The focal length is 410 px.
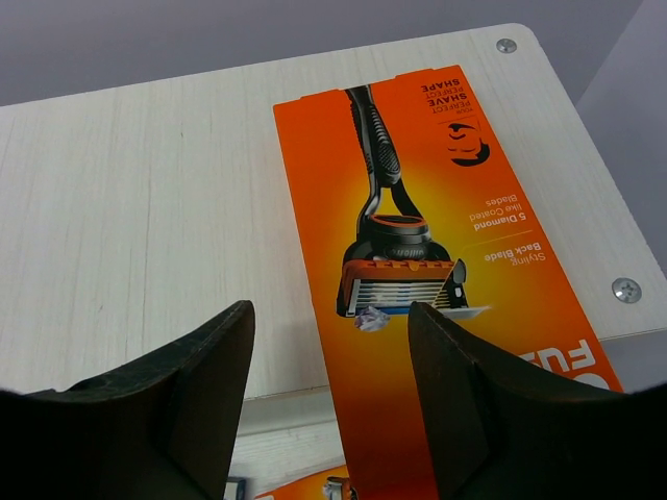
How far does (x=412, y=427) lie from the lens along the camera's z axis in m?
0.141

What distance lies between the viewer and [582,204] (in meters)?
0.199

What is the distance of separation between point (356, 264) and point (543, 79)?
0.166 meters

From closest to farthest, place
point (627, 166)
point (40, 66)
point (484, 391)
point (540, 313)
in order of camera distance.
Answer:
1. point (484, 391)
2. point (540, 313)
3. point (40, 66)
4. point (627, 166)

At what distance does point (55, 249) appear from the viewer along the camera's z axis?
0.208m

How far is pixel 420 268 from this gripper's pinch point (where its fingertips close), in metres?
0.043

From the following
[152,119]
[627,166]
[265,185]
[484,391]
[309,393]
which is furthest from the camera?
[627,166]

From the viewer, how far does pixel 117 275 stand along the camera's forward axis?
19.9 centimetres

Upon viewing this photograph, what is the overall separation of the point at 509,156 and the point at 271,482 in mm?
430

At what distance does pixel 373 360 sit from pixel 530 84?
0.613ft

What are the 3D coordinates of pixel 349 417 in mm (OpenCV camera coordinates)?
(6, 60, 145)

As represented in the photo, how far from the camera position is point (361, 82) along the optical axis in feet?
0.796

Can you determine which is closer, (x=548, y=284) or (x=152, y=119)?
(x=548, y=284)

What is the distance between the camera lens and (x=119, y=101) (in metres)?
0.248

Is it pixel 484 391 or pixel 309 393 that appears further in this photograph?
pixel 309 393

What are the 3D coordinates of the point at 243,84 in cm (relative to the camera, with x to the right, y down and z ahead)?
(-5.3, -9.9, 24.7)

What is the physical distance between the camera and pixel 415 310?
130mm

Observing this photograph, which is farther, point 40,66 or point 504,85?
point 40,66

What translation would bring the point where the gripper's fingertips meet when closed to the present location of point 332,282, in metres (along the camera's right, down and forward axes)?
(0.004, -0.005, 0.017)

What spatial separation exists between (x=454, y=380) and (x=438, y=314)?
1.40 inches

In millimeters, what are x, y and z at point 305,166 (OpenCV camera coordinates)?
(-12, -38, 192)

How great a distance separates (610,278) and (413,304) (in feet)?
0.361

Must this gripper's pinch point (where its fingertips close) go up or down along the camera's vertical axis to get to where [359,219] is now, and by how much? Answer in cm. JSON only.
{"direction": "up", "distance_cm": 3.1}

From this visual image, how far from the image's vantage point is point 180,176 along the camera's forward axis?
22.2cm

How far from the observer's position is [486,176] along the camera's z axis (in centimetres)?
18.0

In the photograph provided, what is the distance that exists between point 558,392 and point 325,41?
289mm

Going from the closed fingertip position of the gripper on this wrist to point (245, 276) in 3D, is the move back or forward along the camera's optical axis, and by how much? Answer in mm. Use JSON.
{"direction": "forward", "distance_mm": 45}
